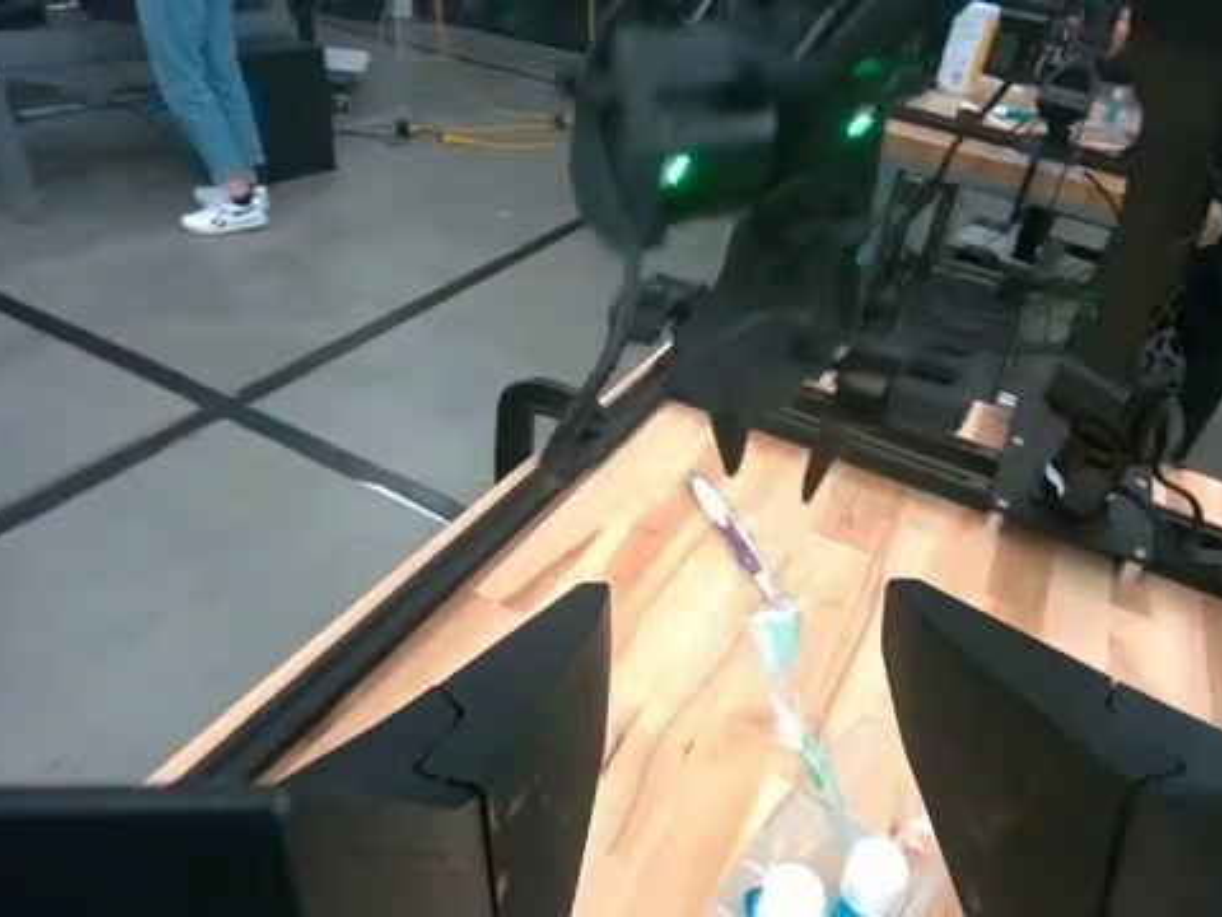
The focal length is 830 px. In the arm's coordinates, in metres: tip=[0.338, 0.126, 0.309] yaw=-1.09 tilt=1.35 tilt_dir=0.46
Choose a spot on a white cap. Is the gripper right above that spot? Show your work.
White cap: pixel (877, 867)
Where the gripper would land: below the picture
Gap right in the picture ≈ 0.091 m
Gap up in the picture ≈ 0.101 m
Picture right, in the arm's axes = (cos(yaw), sin(yaw)) = (cos(-1.09), sin(-1.09)) = (0.462, -0.887)
Picture up, in the arm's axes = (-sin(yaw), cos(yaw)) = (0.887, 0.462)
Move = gap right × picture right + gap up × picture up = 0.091 × (0.462, -0.887) + 0.101 × (0.887, 0.462) = (0.132, -0.034) m
New position = tip + move = (0.338, 0.126) + (0.132, -0.034) = (0.470, 0.092) m
Distance to move = √(0.132² + (-0.034)²) = 0.136 m
Lined up (within 0.02 m)? 0.136 ≥ 0.02, so no
